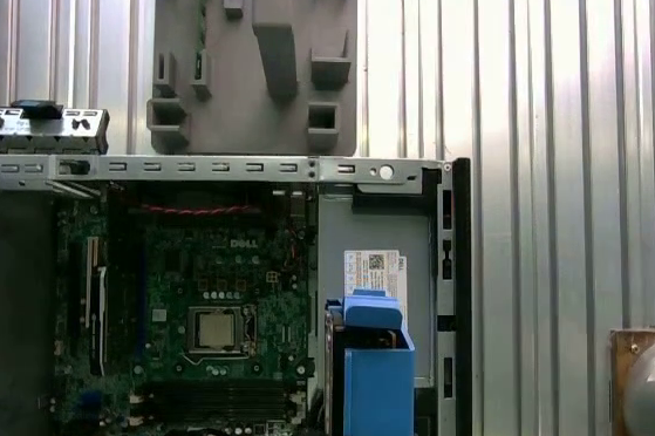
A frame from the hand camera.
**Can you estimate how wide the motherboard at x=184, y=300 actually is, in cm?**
In reality, the motherboard at x=184, y=300 is 24 centimeters wide.

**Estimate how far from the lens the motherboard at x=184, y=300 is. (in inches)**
The camera is separated from the motherboard at x=184, y=300 by 18 inches.

